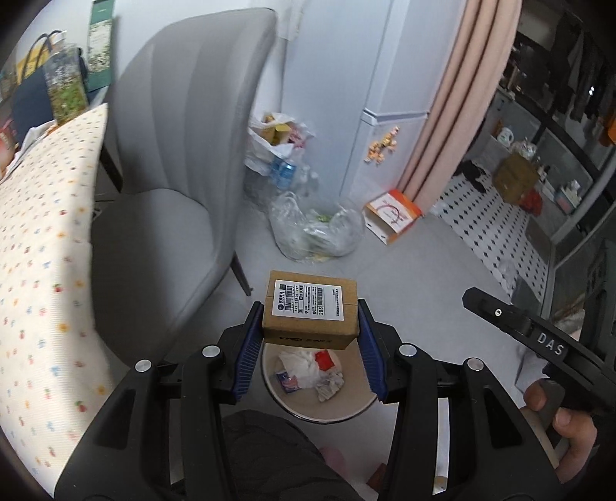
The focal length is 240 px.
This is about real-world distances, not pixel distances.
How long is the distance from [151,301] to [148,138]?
0.405 m

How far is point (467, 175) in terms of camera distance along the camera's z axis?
174.7 centimetres

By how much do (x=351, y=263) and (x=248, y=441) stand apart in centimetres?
86.7

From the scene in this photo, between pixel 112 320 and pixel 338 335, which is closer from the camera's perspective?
pixel 338 335

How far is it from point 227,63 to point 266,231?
2.717ft

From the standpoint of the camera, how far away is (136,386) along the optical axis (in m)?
0.050

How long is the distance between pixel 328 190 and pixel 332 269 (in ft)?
1.166

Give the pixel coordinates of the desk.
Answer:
[42,269]

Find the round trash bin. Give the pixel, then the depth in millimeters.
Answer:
[327, 414], 379 millimeters

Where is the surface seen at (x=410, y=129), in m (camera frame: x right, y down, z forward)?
(0.444, -0.506, 0.870)

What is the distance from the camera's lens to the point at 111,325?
335 millimetres

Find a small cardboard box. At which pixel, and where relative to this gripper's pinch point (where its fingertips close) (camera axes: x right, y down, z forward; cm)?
[310,314], offset (0.1, -0.3, -2.4)

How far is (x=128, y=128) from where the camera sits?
0.425 m

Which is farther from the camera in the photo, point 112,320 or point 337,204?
point 337,204

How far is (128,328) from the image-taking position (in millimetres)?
344

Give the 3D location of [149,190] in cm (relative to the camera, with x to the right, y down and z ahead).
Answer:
(-45.4, -16.1, 55.4)

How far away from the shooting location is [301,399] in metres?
0.534

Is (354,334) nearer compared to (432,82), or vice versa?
(354,334)

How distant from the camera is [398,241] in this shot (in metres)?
1.151

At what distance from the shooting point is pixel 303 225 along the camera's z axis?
2.879 feet
